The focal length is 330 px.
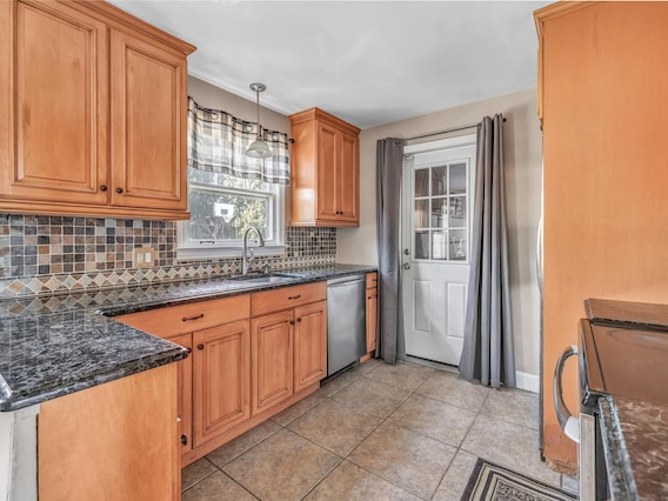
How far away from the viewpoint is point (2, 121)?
136 centimetres

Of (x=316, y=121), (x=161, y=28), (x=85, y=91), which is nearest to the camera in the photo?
(x=85, y=91)

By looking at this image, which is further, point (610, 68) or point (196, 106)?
point (196, 106)

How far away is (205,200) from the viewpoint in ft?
8.30

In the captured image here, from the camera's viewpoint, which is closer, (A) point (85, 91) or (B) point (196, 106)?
(A) point (85, 91)

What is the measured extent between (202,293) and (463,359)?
2.27 m

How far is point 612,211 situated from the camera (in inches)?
63.4

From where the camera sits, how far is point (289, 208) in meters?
3.19

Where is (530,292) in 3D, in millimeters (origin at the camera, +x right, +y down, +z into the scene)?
(1614, 342, 2717)

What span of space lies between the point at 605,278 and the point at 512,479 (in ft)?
3.66

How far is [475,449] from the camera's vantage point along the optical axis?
6.31 ft

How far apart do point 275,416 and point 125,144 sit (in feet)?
6.40

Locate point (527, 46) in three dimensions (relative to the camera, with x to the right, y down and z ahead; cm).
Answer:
(125, -132, 214)

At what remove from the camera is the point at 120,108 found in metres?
1.71

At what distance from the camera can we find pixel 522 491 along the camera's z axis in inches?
63.1

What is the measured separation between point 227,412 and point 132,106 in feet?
5.96

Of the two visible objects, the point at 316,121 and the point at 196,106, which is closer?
the point at 196,106

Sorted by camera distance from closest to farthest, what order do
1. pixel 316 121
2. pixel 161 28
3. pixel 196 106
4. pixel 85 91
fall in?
pixel 85 91 → pixel 161 28 → pixel 196 106 → pixel 316 121

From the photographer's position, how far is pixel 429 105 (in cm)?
303

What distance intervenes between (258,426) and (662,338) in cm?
208

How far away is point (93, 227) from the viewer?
74.0 inches

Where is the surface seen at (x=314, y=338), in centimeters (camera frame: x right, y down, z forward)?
(-16, 69, 258)

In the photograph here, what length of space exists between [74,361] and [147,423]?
0.24 metres
